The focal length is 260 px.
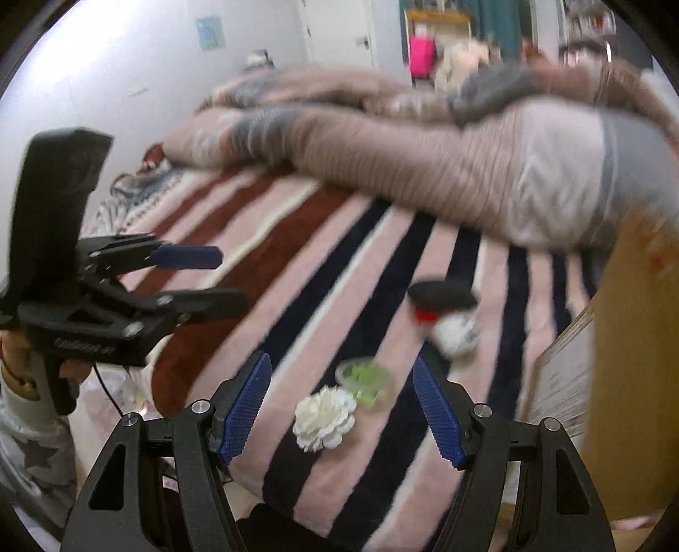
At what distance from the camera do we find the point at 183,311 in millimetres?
116

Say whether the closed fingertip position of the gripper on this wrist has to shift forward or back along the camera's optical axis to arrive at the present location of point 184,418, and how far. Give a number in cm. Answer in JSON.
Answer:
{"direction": "back", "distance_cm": 6.3}

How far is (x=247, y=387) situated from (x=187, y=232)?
400mm

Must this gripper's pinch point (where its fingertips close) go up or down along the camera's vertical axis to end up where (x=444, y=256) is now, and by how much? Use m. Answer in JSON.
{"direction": "up", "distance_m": 0.077}

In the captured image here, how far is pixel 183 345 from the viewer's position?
0.25 metres

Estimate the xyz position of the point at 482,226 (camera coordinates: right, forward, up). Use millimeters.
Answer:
(188, 299, 83)

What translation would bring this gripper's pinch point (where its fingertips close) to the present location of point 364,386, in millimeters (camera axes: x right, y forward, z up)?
(18, 58, -36)

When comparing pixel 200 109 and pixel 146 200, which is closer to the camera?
pixel 146 200

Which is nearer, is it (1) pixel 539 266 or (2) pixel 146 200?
(1) pixel 539 266

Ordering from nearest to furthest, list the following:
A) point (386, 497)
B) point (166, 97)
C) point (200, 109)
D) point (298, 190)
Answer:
point (386, 497)
point (298, 190)
point (200, 109)
point (166, 97)

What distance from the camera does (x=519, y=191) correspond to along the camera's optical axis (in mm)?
256

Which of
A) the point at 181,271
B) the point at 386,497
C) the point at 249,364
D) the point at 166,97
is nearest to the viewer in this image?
the point at 249,364

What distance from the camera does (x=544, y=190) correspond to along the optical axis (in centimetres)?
23.9

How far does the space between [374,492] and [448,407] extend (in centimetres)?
13.0

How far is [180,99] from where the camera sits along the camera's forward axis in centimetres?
145.4

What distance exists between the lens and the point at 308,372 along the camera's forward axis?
0.721 feet

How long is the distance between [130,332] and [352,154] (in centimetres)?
36.2

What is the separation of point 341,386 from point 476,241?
24.7 centimetres

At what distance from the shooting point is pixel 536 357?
0.632ft

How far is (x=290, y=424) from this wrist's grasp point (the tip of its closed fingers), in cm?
10.3

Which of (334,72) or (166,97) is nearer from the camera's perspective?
(334,72)

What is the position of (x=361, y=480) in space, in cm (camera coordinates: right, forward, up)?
(1.7, 15.6, -14.2)

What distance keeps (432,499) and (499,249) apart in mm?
294

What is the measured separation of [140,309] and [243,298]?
2.38 inches

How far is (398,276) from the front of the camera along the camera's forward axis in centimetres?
27.9

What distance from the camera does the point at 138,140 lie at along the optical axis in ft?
4.39

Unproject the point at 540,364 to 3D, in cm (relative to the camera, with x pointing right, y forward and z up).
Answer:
(17.7, 17.2, -6.6)
